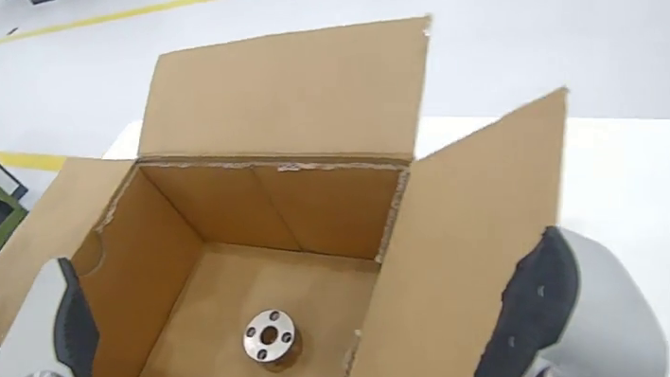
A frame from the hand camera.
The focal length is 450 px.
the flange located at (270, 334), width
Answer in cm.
around 5.6 cm
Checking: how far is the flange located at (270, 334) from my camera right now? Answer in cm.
around 47.1 cm
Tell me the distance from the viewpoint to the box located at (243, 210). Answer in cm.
around 50.2 cm
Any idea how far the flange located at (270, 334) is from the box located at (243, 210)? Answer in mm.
around 138 mm
